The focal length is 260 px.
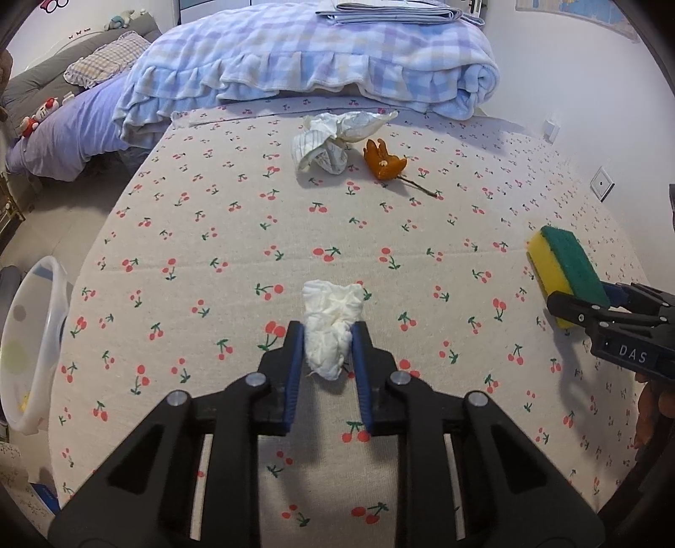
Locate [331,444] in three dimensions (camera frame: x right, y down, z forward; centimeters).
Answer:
(0.2, 8.6, 10.3)

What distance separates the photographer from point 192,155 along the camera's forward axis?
0.815ft

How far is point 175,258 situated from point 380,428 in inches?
6.65

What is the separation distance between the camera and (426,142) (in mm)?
292

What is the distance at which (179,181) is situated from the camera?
21.9 cm

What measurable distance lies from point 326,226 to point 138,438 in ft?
0.561

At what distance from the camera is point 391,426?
0.062 meters

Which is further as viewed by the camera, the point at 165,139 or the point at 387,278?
the point at 165,139

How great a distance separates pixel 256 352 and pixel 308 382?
0.105ft

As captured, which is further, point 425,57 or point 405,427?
point 425,57

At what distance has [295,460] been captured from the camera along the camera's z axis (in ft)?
0.319

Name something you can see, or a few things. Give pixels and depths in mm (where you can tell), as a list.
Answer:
- sponge (563,270)
- crumpled white tissue (331,327): 117 mm
- crumpled paper wad (333,141): 203 mm
- cherry-print bed sheet (236,236): 179 mm
- folded blue plaid blanket (321,55): 260 mm
- translucent white bin (32,337)

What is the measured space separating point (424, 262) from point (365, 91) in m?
0.257

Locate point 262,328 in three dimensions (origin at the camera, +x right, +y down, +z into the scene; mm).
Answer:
(-36, 35, 139)

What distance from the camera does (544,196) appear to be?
0.251 meters

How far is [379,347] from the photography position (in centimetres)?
13.6

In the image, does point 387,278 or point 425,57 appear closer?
point 387,278

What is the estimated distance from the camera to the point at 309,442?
0.339 feet
